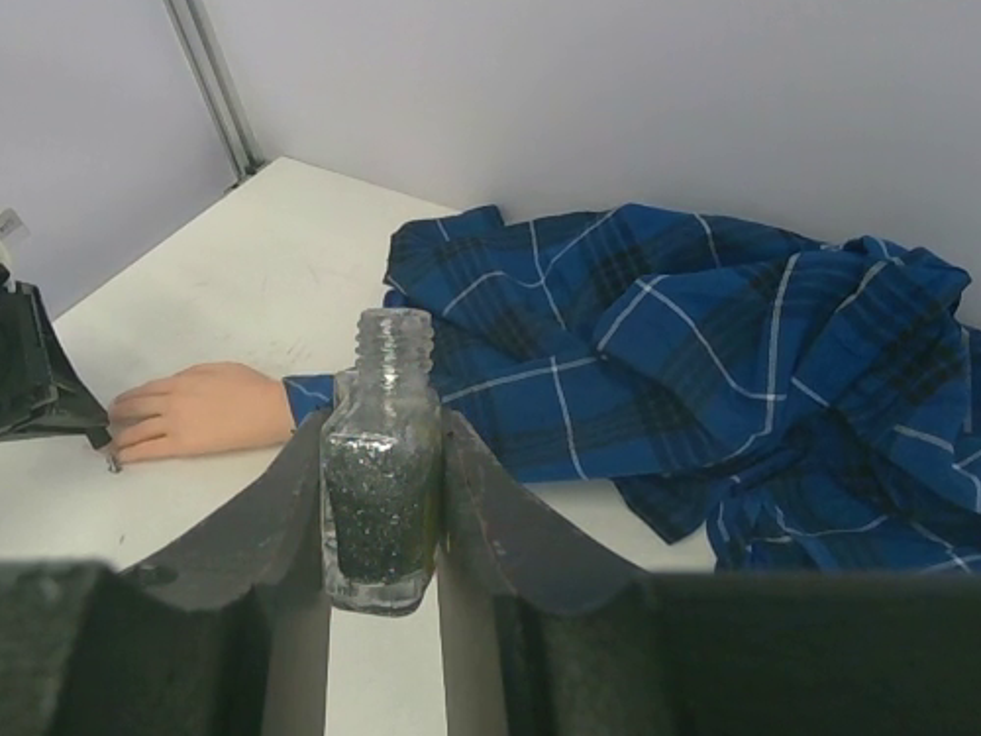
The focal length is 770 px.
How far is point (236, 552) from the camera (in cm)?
8.3
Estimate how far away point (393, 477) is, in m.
0.108
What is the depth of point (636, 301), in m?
0.453
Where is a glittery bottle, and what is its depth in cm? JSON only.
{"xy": [381, 434], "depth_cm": 10.8}
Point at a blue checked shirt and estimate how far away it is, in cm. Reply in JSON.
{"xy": [774, 389], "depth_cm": 42.6}
